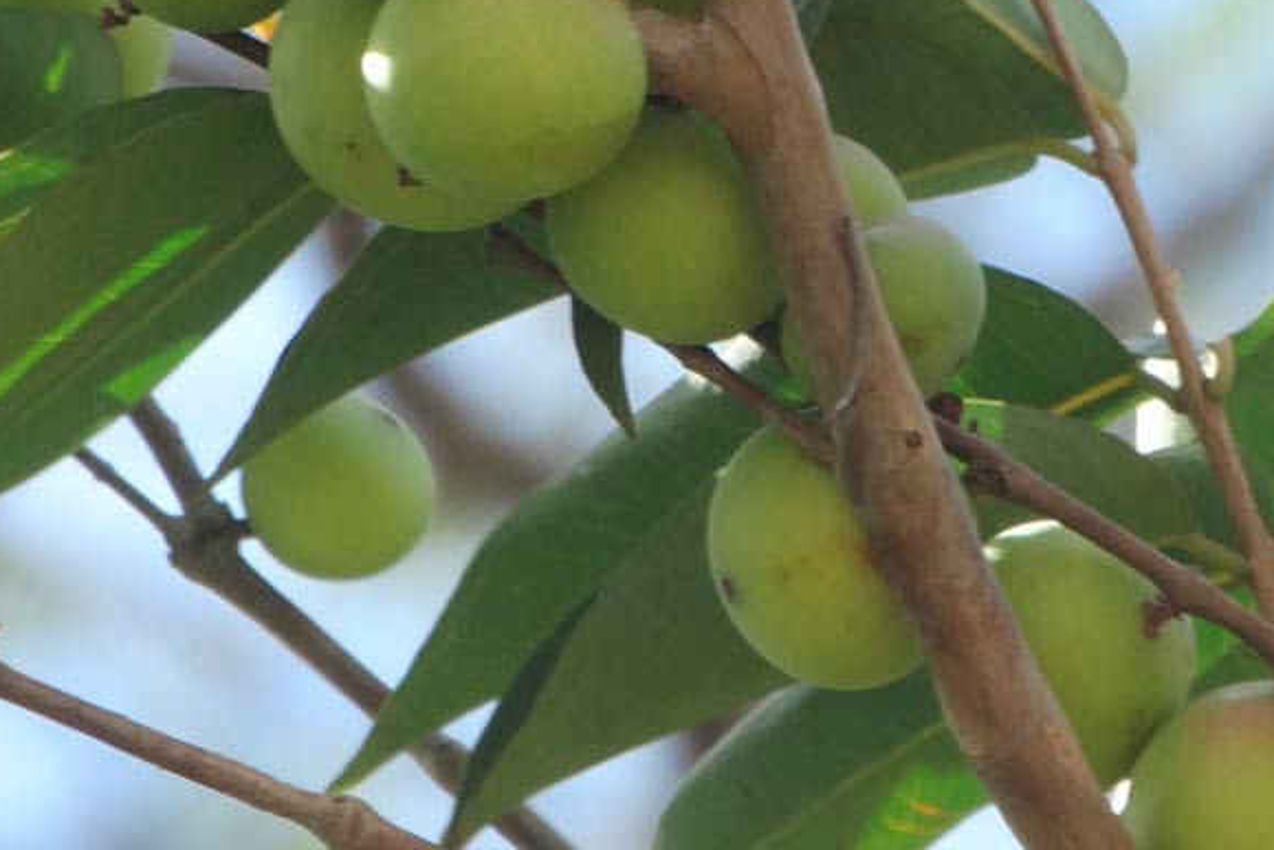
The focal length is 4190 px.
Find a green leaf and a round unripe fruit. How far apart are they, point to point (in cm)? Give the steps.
Green leaf: at (80, 318), depth ≈ 43.9 cm
Round unripe fruit: at (504, 71), depth ≈ 35.8 cm
Gap across the image ≈ 5.6 cm
Depth gap = 43.9 − 35.8 = 8.1 cm
Distance = √(gap across the image² + depth gap²) = √(5.6² + 8.1²) = 9.8 cm
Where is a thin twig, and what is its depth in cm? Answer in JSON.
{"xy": [1154, 269], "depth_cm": 45.3}
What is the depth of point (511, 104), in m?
0.360
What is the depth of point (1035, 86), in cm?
48.2
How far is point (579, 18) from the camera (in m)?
0.363
